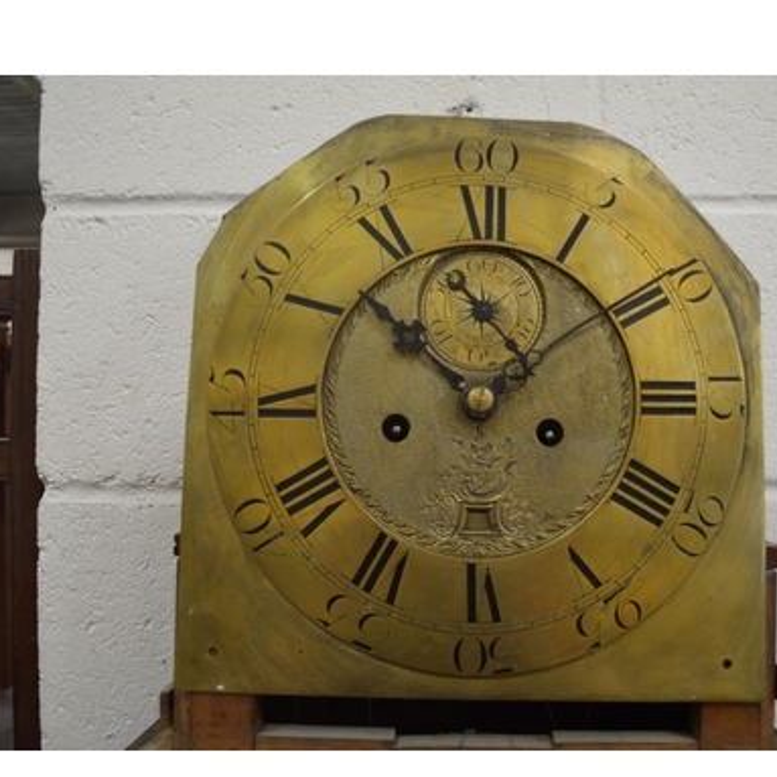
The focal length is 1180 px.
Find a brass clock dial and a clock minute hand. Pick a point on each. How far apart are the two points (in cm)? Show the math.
Brass clock dial: at (471, 427), depth ≈ 62.1 cm
Clock minute hand: at (609, 309), depth ≈ 62.6 cm
Gap across the image ≈ 9.6 cm
Depth gap = 62.6 - 62.1 = 0.5 cm
Straight-line distance = √(gap across the image² + depth gap²) = √(9.6² + 0.5²) = 9.6 cm
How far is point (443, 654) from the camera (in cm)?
61.8
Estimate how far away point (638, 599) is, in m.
0.618
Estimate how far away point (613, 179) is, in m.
0.633
